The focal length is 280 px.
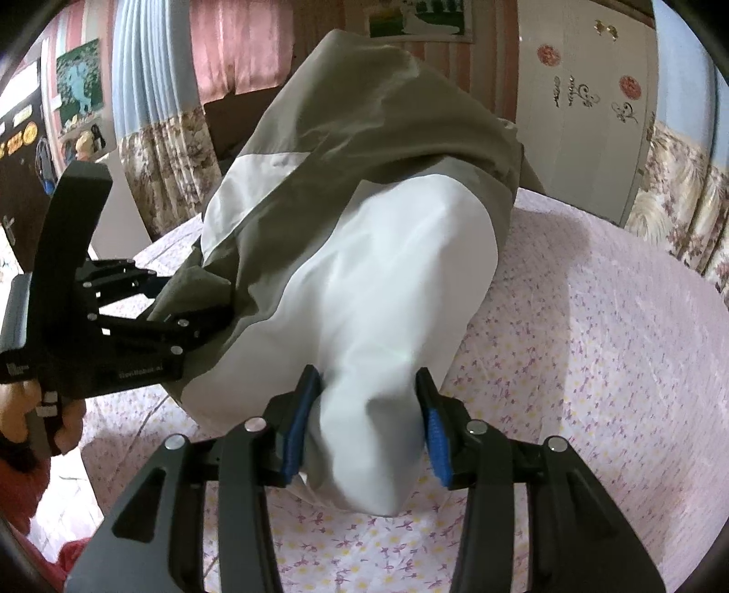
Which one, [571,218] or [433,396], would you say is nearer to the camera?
[433,396]

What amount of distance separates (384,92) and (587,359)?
251 millimetres

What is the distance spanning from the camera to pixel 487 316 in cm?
21.1

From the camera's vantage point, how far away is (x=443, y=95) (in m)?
0.17

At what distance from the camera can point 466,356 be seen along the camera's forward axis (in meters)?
0.18

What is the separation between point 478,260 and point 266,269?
5.32 inches

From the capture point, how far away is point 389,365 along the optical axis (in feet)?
0.32

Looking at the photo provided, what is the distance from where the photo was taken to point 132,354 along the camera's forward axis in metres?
0.10

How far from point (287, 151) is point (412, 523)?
238 millimetres

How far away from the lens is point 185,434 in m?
0.15

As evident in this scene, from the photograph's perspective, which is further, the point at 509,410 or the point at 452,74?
the point at 452,74

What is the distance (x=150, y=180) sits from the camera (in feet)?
3.50

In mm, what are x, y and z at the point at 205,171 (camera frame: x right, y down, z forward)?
(-784, -625, 1095)

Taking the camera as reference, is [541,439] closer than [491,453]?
No

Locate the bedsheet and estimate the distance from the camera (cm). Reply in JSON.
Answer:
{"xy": [592, 319], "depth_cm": 19.3}

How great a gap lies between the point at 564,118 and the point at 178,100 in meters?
2.68

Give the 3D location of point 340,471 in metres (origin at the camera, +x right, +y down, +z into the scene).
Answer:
(-0.009, 0.057, 0.081)

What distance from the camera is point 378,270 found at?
138mm
